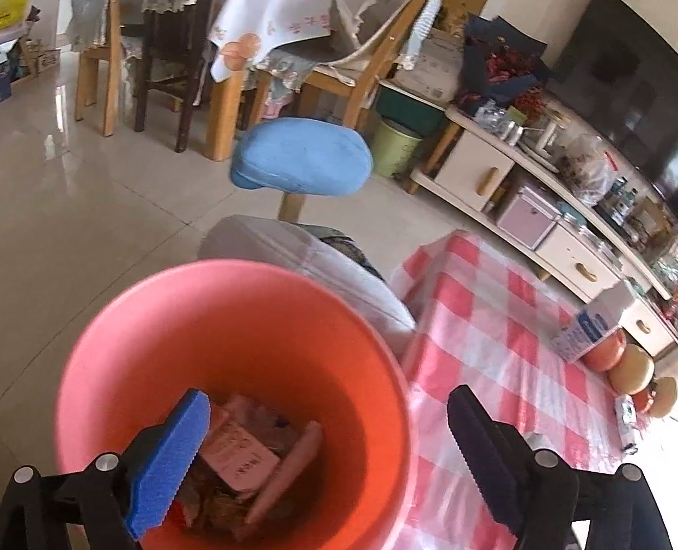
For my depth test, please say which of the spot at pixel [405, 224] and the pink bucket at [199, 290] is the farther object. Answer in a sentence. It would be the spot at pixel [405, 224].
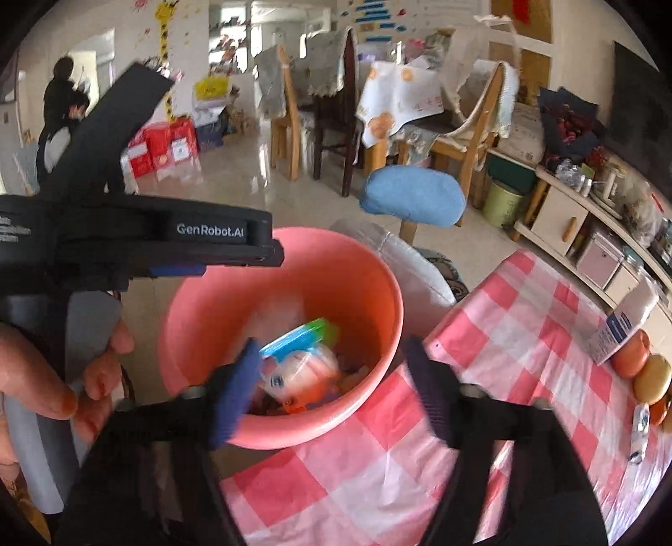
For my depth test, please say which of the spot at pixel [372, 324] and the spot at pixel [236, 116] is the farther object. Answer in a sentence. It would be the spot at pixel [236, 116].
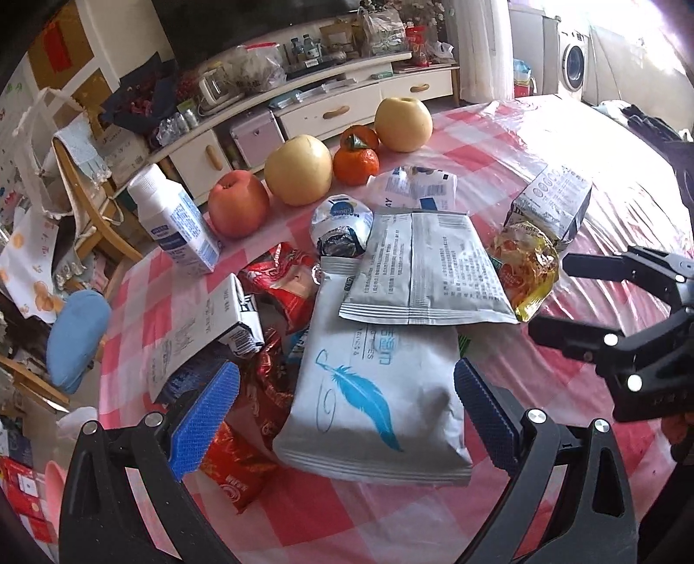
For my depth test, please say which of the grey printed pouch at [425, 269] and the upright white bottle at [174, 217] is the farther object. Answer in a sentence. It would be the upright white bottle.
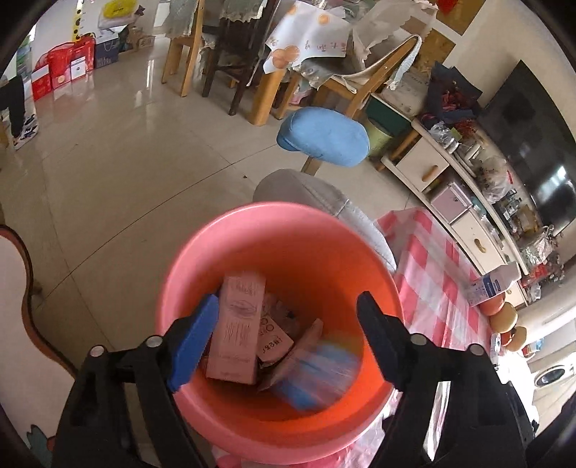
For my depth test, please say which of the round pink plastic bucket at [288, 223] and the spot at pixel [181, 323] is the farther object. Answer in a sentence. It would be the round pink plastic bucket at [288, 223].
